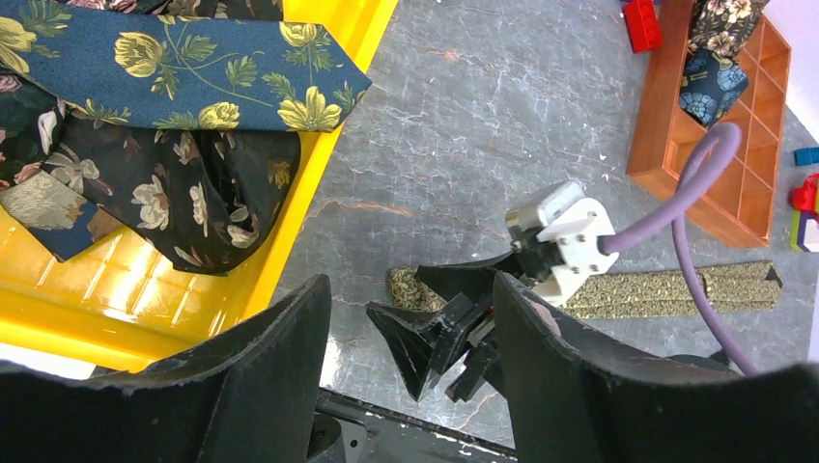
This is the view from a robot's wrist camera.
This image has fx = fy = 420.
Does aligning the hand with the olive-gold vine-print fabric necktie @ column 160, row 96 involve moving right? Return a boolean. False
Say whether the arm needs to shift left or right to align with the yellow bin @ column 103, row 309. Left.
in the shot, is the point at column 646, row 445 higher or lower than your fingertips Lower.
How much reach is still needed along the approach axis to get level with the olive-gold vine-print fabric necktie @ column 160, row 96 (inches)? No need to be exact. 5 inches.
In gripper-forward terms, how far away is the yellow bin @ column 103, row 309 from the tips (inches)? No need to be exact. 2 inches.
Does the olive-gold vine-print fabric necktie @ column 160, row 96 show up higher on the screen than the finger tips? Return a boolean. True.
